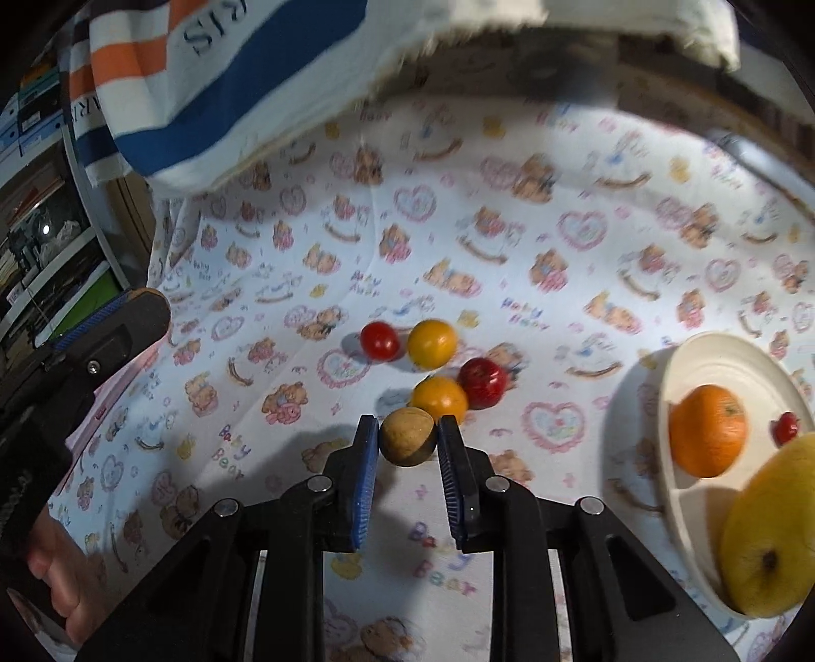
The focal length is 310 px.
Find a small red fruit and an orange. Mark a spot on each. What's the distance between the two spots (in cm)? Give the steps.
Small red fruit: pixel (482, 378), depth ~ 15.5 cm
Orange: pixel (439, 396), depth ~ 14.4 cm
Offset across the image ~ 2.4 cm
Depth offset = 15.5 - 14.4 = 1.1 cm
Total distance = sqrt(offset across the image**2 + depth offset**2) = sqrt(2.4**2 + 1.1**2) = 2.6 cm
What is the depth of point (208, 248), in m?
0.335
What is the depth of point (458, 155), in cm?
18.9
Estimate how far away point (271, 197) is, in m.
0.279
